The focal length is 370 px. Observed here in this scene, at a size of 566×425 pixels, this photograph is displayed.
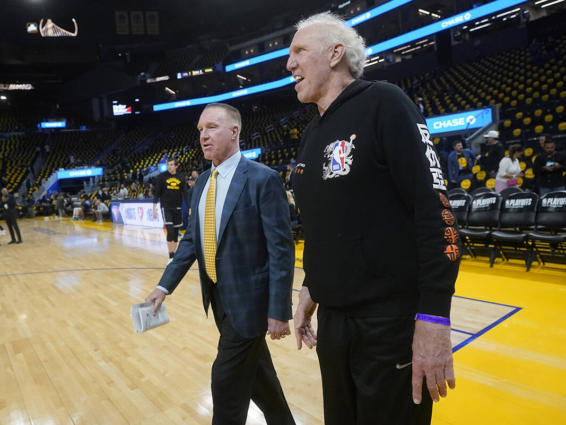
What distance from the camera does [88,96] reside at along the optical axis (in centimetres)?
3115

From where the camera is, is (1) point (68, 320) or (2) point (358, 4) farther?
(2) point (358, 4)

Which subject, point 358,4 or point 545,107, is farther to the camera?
point 358,4

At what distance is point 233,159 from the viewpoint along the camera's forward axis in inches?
70.7

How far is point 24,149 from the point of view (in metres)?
29.0

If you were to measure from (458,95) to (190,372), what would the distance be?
47.1 ft

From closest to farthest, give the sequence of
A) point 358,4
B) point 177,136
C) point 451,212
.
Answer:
point 451,212, point 358,4, point 177,136

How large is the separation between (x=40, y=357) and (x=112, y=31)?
30975 millimetres

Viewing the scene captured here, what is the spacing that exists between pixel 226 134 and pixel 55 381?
7.90 ft

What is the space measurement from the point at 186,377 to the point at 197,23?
32308 millimetres

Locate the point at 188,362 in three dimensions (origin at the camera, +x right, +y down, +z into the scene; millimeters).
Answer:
(-751, 1183, 2979)

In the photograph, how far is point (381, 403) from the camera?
3.28ft

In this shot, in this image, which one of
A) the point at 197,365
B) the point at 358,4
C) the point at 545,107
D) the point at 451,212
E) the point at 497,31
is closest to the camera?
the point at 451,212

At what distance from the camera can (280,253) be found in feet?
5.39

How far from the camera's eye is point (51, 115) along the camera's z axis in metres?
32.7

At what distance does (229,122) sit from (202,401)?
1.77 meters

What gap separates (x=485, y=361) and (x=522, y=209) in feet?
10.6

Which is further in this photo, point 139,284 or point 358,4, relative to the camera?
point 358,4

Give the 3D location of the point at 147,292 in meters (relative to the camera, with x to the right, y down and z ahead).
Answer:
(-1.87, 1.11, 5.23)

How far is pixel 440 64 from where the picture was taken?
19.6 m

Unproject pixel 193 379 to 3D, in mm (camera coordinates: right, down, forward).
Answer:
(-639, 1198, 2699)

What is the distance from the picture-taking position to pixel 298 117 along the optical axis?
23954mm

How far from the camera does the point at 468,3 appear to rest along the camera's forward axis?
1780 centimetres
